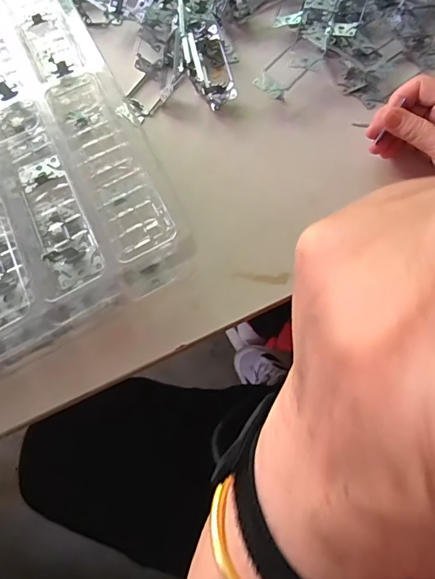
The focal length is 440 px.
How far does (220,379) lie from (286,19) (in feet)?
2.359

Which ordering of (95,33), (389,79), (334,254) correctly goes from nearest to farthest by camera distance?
(334,254) → (389,79) → (95,33)

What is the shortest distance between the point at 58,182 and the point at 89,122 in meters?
0.059

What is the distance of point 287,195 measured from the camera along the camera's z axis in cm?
43.2

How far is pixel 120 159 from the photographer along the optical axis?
0.336m

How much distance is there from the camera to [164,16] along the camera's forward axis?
1.467ft

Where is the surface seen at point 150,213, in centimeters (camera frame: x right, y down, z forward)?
(-5.1, -6.1, 32.5)

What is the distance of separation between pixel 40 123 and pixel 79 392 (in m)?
0.230

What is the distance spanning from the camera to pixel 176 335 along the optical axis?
16.04 inches

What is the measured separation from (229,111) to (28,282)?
27.5 centimetres

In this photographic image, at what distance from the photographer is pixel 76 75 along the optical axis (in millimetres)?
352

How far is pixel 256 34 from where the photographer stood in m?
0.469

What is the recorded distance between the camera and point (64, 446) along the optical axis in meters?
0.613

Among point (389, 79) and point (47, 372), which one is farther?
point (389, 79)

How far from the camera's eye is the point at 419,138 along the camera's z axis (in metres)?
0.377

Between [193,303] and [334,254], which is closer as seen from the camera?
[334,254]

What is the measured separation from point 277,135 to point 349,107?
8.7 centimetres

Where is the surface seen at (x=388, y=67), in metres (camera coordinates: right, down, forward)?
(0.187, -0.246, 0.441)

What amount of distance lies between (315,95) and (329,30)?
7.5cm

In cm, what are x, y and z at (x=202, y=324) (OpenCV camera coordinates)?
(-1.4, 2.4, 41.0)

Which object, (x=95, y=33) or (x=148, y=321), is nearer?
(x=148, y=321)

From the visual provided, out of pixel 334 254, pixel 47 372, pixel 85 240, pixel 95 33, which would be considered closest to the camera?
pixel 334 254

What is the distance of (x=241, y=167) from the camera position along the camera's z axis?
440 mm
